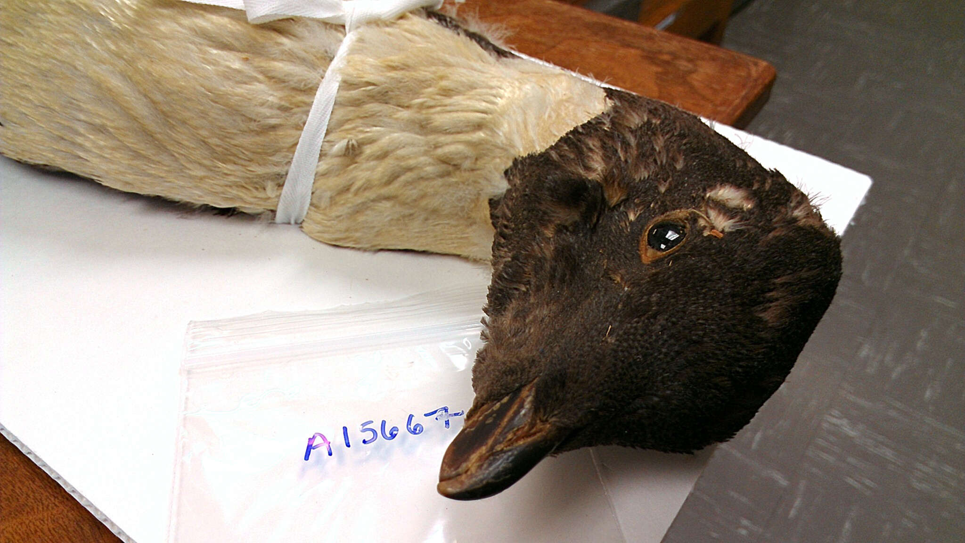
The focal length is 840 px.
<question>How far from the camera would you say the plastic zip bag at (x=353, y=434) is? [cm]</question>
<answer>31.6 centimeters</answer>
